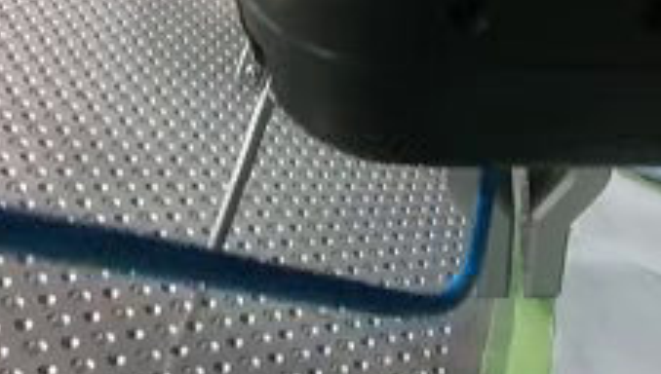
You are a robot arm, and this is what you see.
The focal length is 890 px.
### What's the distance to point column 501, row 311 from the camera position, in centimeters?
around 53 cm

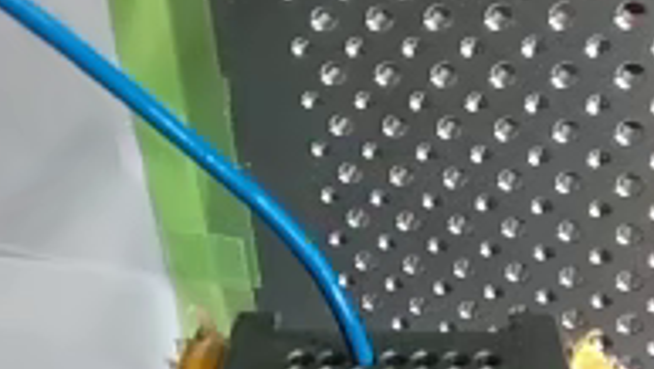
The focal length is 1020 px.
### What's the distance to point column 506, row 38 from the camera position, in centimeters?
around 33 cm

